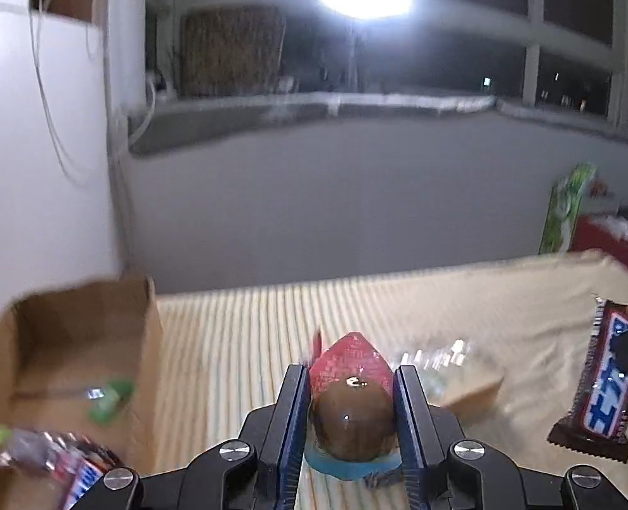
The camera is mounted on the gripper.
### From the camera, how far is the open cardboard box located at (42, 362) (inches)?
around 12.0 inches

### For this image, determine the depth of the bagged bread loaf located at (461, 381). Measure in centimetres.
around 25.2 centimetres

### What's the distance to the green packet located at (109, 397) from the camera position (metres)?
around 0.275 metres

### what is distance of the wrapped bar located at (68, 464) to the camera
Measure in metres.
around 0.192 metres

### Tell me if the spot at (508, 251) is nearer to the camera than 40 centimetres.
nope

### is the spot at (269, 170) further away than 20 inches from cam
yep

